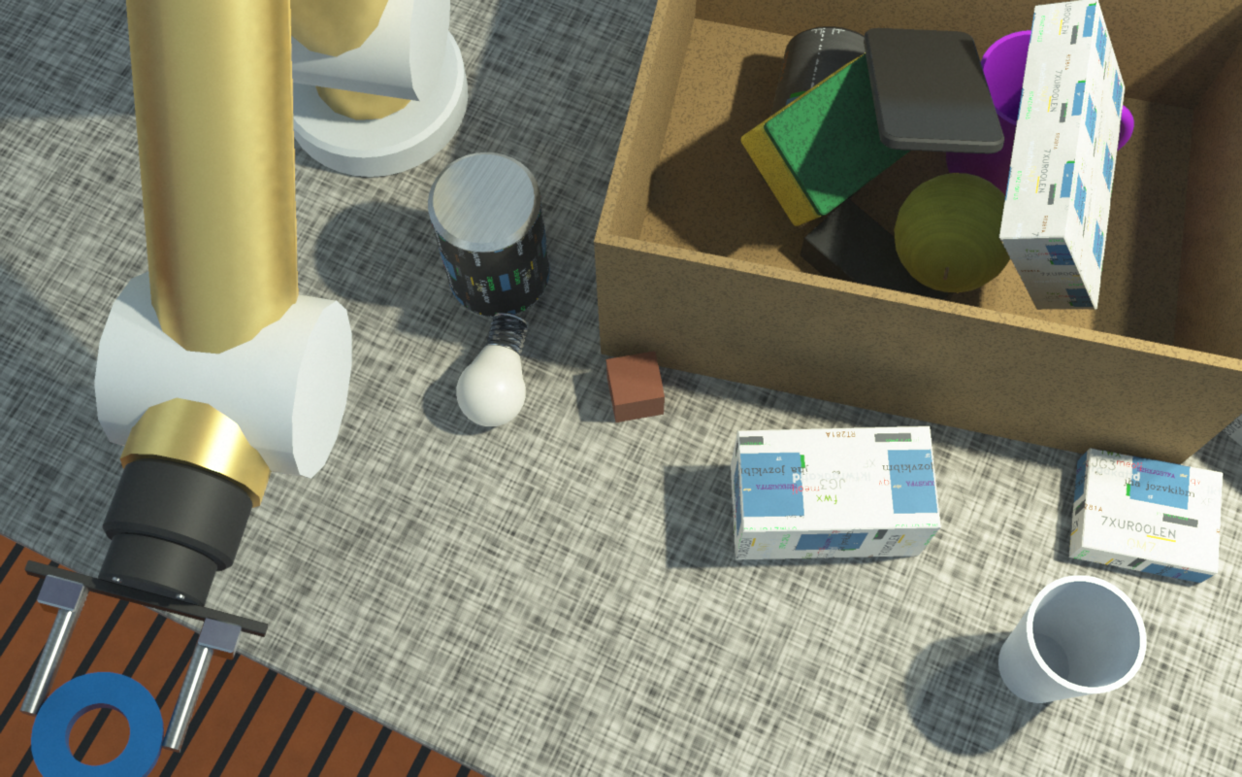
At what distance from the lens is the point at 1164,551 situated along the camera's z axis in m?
0.87

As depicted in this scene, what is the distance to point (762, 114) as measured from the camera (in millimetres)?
1023

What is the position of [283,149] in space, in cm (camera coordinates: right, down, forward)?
(-18.2, -12.9, 72.5)

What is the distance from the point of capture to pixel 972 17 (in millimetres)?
981

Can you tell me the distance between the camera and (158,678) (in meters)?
1.78

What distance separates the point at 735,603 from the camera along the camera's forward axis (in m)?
0.89

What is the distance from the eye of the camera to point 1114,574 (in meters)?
0.89

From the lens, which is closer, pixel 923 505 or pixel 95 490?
pixel 923 505

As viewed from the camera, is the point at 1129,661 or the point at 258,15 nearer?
the point at 258,15

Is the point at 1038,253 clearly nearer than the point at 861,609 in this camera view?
Yes

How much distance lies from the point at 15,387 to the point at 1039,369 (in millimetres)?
695

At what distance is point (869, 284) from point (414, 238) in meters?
0.33

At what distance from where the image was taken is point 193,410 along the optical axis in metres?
0.75

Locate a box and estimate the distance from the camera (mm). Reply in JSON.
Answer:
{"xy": [1063, 157], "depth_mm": 780}

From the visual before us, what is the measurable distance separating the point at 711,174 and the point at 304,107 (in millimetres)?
305

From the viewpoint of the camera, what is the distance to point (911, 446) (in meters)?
0.85

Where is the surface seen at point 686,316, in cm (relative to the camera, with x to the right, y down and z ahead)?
(4.2, -4.6, 86.3)

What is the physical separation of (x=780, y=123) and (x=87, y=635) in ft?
4.40
